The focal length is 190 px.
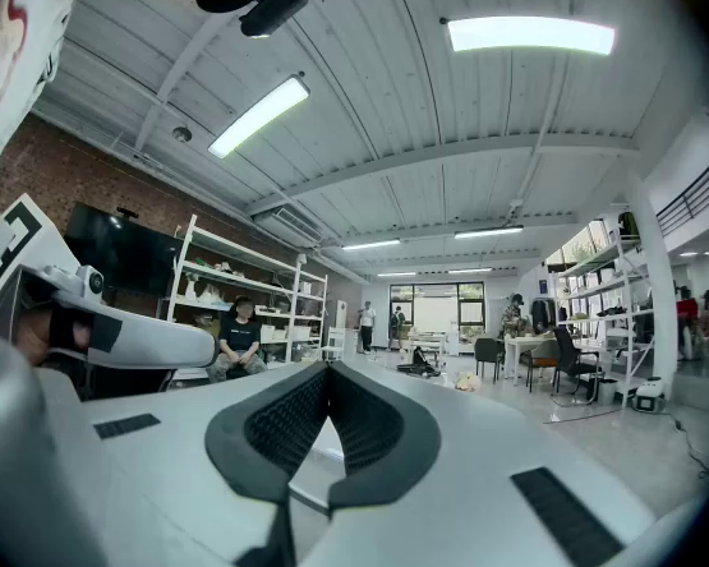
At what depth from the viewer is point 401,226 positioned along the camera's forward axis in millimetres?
3734

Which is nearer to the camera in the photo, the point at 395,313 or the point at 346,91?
the point at 346,91

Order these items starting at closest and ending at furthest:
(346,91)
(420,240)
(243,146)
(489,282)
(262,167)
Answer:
(346,91), (243,146), (262,167), (420,240), (489,282)

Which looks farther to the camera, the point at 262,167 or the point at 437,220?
the point at 437,220

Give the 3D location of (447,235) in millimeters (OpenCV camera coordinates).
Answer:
(1798, -885, 3476)

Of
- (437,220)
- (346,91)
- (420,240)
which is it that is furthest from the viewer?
(420,240)

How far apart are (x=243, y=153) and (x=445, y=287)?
20.089 feet

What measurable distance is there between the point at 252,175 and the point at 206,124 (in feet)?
3.23

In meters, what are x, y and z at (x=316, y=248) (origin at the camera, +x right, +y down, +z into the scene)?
(-0.905, -0.832, 4.435)

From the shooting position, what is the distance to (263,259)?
9.323ft

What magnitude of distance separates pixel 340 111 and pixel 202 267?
7.514 ft

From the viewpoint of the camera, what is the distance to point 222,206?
2514 millimetres

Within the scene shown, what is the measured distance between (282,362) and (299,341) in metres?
0.52

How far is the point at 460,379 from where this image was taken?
3.062 ft

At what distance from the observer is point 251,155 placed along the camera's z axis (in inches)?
76.55

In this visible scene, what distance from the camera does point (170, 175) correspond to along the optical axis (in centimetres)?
174.9

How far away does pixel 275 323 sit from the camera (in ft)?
12.15

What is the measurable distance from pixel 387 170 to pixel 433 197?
1122 mm

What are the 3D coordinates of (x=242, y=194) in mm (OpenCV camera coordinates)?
(-1924, -1523, 2764)

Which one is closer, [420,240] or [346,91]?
[346,91]

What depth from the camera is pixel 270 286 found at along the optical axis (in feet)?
9.40

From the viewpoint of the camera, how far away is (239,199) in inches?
114.38

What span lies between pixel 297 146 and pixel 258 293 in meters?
2.60
